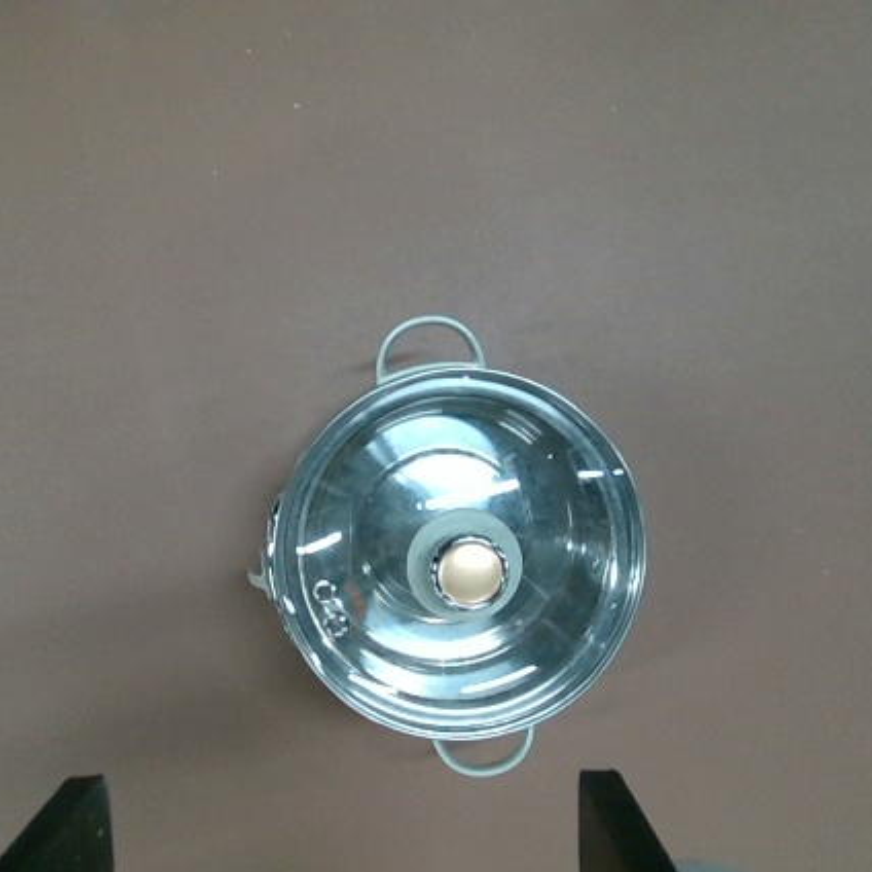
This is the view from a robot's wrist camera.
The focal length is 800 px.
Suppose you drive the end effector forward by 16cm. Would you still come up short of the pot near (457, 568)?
Yes.
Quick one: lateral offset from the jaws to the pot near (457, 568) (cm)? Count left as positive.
-4.7
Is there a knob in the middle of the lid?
Yes, there is a round knob near the middle of the lid.
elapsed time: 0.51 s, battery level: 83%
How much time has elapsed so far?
The elapsed time is 0.51 s.
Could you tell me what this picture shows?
A round pot-like container with a transparent lid and two pale loop handles sits on a plain brownish surface, with two dark gripper fingers at the bottom edge.
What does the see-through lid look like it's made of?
Clear glass or plastic
